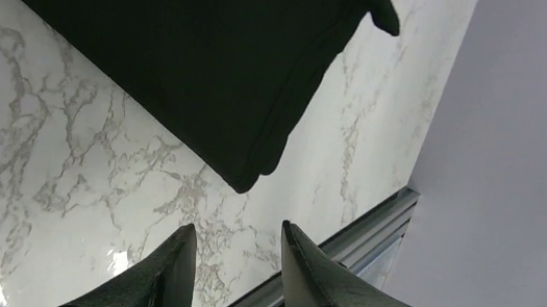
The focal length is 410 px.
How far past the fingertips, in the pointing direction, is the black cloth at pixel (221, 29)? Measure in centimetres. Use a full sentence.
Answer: For the fingertips to be even with the black cloth at pixel (221, 29), the arm must advance 7.9 cm.
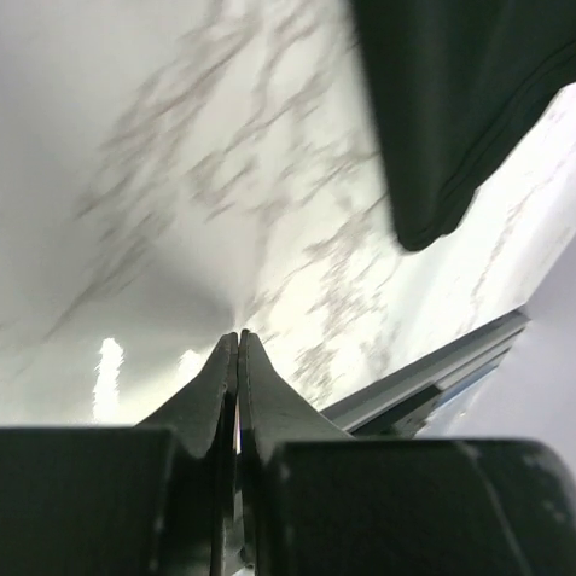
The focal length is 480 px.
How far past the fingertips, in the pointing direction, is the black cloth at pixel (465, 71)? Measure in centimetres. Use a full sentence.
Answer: For the fingertips to be even with the black cloth at pixel (465, 71), the arm must advance 6.4 cm.
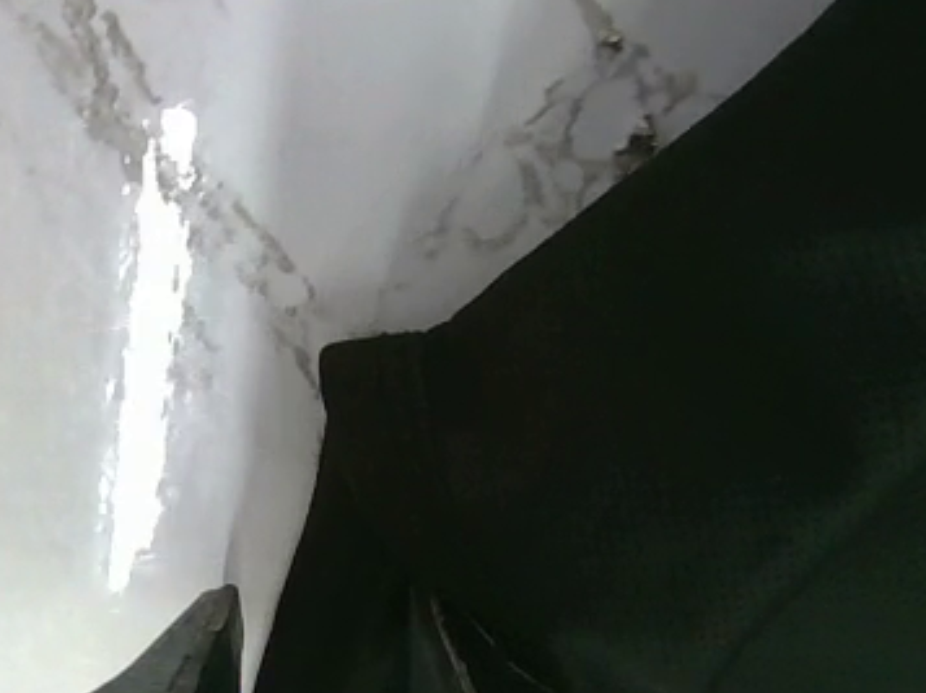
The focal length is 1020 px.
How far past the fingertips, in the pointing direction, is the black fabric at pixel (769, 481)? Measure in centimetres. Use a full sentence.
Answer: For the fingertips to be even with the black fabric at pixel (769, 481), the arm must advance 0.5 cm.
